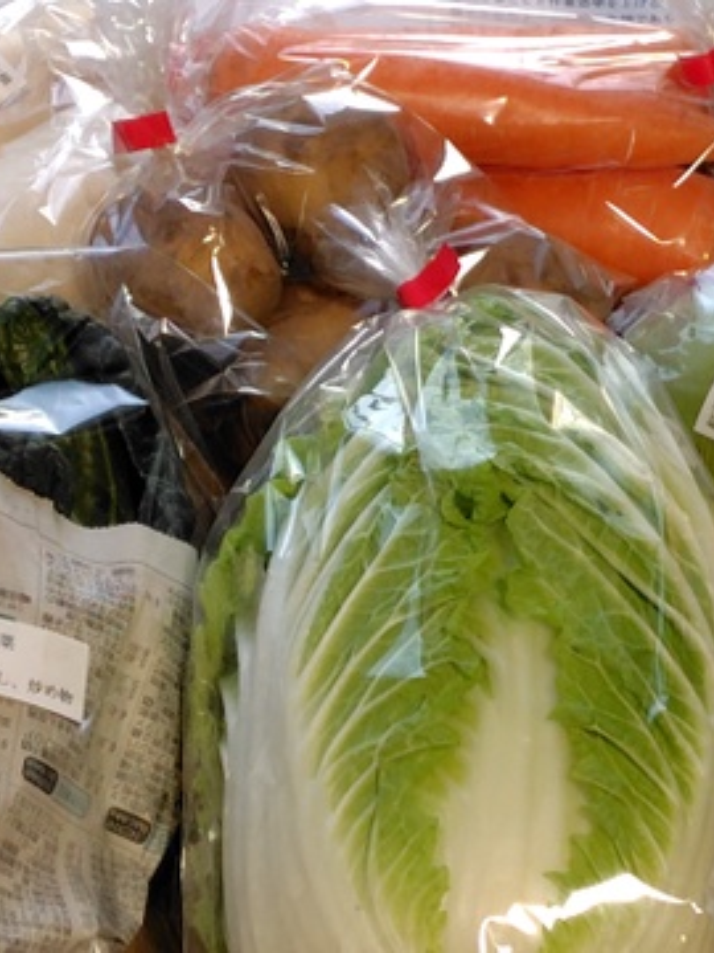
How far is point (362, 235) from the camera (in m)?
0.23
